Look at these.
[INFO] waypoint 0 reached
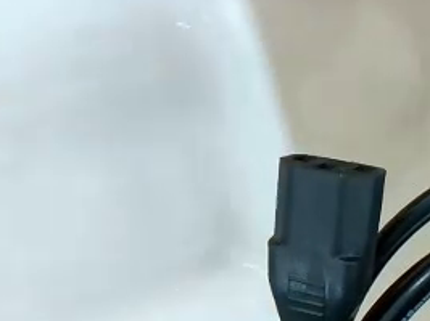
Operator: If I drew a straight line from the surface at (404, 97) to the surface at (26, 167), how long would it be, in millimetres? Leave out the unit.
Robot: 242
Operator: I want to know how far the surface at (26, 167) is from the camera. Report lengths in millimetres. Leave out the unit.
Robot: 358
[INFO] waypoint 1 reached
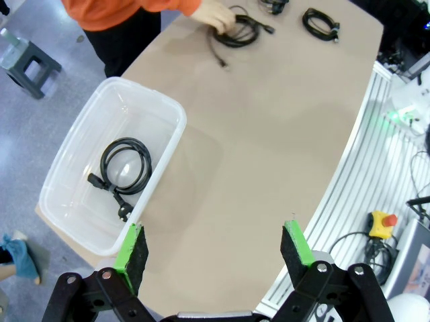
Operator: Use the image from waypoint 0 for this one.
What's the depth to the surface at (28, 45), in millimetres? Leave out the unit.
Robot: 332
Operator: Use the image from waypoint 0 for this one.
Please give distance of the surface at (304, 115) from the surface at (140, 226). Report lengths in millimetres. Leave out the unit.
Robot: 122
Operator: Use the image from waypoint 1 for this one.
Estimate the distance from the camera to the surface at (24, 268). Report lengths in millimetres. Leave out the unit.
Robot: 1182
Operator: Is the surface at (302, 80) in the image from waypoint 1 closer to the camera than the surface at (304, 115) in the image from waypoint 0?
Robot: No.
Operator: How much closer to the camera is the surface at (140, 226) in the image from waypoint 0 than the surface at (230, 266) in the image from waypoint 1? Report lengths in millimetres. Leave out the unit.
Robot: 153
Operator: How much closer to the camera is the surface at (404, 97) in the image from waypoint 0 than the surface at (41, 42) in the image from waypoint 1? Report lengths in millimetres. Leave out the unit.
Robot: 1308
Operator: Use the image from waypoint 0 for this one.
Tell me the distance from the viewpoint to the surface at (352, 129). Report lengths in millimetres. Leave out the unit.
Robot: 360
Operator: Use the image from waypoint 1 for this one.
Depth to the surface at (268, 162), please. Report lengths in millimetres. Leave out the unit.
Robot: 556
